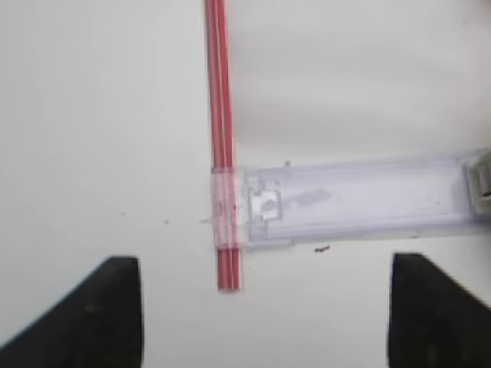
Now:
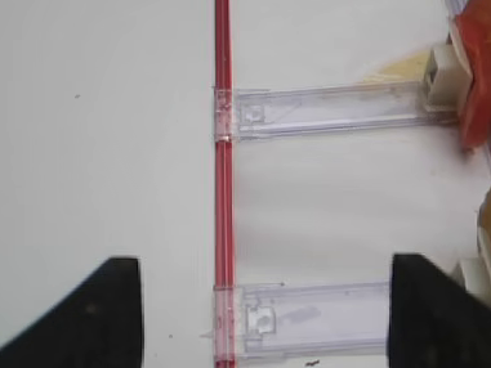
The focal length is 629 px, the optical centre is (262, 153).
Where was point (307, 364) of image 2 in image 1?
[316, 250]
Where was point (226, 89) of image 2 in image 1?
out of view
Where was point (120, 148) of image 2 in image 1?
[90, 0]
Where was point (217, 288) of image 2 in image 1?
[215, 171]
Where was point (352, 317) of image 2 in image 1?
[366, 198]
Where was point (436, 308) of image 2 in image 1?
on the gripper
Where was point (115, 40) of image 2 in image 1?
out of view
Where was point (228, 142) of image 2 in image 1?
out of view
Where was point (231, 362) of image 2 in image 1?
[234, 249]
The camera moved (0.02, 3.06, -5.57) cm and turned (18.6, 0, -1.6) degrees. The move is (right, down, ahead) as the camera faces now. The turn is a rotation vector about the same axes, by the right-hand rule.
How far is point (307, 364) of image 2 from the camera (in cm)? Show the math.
In image 1: (316, 250)
Lens distortion: small
Corrected for the turn = (316, 250) rotated by (-18.6, 0, 1.6) degrees = (316, 480)
Parallax in y = 480 - 364 = 116 px
Pixels from centre = 480 - 153 = 327 px
Depth = (focal length * move down - pixels from centre * move ahead) / parallax = (629 * 3.06 - 327 * (-5.57)) / 116 = (1924.74 - (-1821.39)) / 116 = 3746.13 / 116 = 32.3 cm
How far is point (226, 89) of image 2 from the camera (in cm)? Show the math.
In image 1: out of view, so can't triangulate
Depth ≈ 42.0 cm
